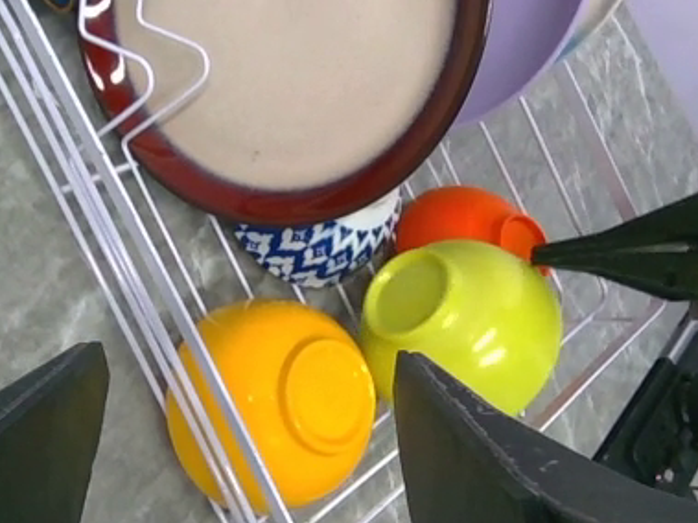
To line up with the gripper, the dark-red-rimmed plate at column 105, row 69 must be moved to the right in this image.
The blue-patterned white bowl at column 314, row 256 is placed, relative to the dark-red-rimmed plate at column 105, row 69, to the right in this shot.
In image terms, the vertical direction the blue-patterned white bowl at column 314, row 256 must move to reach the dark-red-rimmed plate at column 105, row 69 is up.
